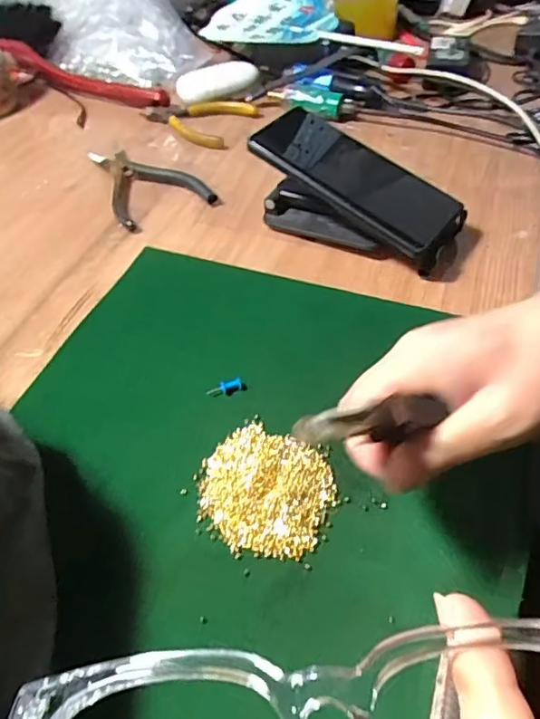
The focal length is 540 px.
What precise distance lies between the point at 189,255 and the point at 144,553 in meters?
0.24

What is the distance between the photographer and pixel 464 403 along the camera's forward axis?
0.21 meters

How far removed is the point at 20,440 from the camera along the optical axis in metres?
0.29

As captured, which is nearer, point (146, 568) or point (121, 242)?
point (146, 568)

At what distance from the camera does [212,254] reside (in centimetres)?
44.2

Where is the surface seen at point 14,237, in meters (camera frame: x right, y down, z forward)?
(-0.225, -0.107, 0.475)

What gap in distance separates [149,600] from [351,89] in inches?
20.60

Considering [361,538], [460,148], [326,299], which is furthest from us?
[460,148]

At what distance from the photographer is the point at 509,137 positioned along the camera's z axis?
513mm

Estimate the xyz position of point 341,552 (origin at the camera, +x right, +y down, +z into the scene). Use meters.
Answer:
(0.037, 0.100, 0.279)

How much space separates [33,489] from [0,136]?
1.732ft

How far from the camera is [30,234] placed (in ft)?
1.56

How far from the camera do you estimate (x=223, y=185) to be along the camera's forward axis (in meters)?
0.51

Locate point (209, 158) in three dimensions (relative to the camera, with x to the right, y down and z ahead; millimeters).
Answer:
(-61, -204, 547)

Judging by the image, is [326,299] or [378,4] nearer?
[326,299]

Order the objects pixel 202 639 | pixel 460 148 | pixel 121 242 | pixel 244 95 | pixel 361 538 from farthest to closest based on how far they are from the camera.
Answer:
1. pixel 244 95
2. pixel 460 148
3. pixel 121 242
4. pixel 361 538
5. pixel 202 639

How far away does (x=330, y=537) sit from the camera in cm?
28.5

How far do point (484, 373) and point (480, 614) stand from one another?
9.7 centimetres

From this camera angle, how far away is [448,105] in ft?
1.89

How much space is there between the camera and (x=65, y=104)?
2.125ft

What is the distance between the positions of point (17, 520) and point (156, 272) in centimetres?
22.8

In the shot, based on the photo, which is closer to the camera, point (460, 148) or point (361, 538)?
point (361, 538)

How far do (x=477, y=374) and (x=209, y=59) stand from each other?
57.3 centimetres
